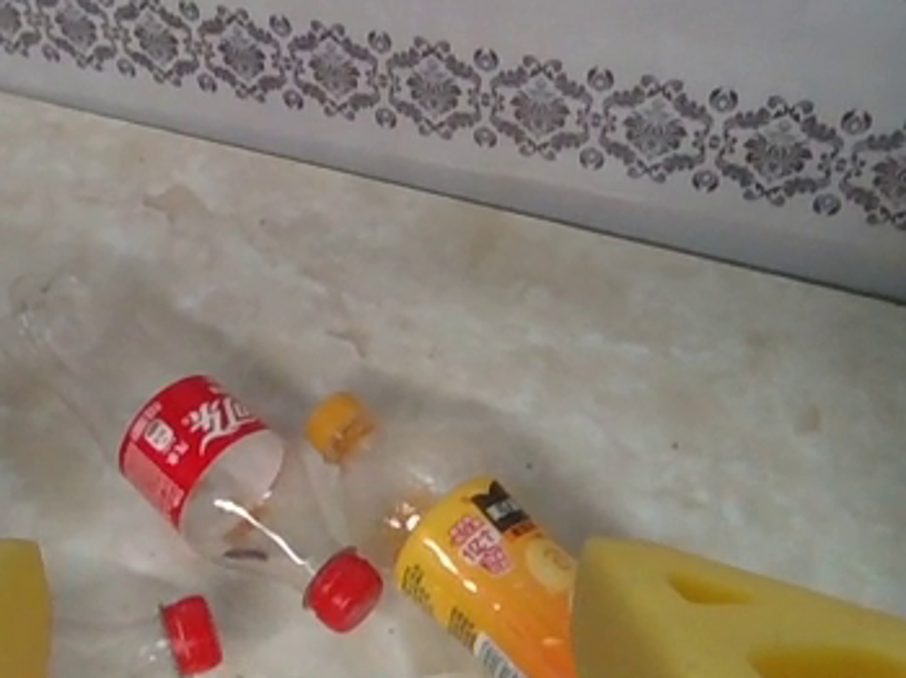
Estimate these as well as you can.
Prompt: how much left or right till im lined up with the loose orange cap seen at column 337, row 423
Use cm. Count right as positive.
Response: 1.5

Prompt: How far does the TCP still need to travel forward to reach the level of the loose orange cap seen at column 337, row 423 in cm?
Response: 30.5

Prompt: Which side would I find the red-labelled bottle seen at column 200, row 451 on relative to my fingers, left or right?
Response: left

Prompt: What's the approach-axis offset to the red-labelled bottle seen at column 200, row 451 from the fingertips in cm?
Response: 28.3

